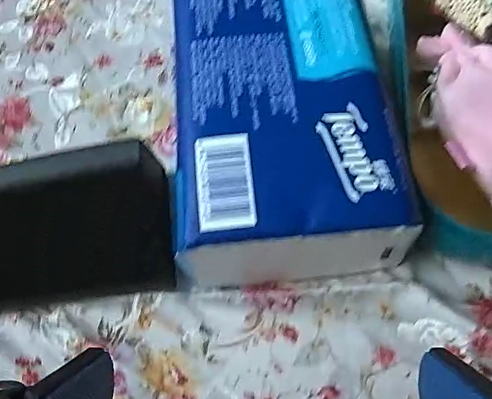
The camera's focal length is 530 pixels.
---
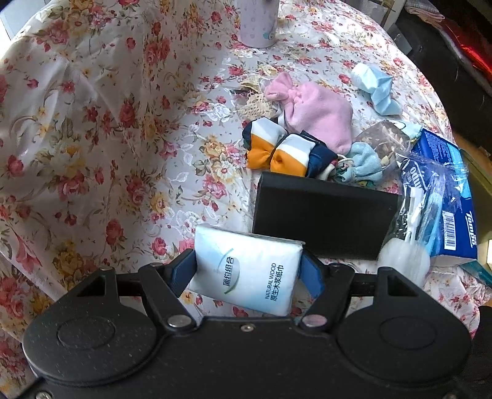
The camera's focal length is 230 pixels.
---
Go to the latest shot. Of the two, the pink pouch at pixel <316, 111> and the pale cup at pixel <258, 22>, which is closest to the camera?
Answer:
the pink pouch
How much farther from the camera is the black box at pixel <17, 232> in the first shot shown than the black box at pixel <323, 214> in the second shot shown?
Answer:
4.4 cm
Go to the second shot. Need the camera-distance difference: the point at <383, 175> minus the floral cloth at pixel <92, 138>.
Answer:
about 6.1 cm
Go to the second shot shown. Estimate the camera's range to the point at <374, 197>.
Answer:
about 16.5 cm
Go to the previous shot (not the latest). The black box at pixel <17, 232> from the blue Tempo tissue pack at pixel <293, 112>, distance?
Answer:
about 12.9 cm
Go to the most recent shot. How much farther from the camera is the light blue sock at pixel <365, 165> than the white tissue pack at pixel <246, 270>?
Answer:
about 7.5 cm
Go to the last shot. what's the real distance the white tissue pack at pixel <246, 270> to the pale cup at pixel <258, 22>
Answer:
about 35.7 cm
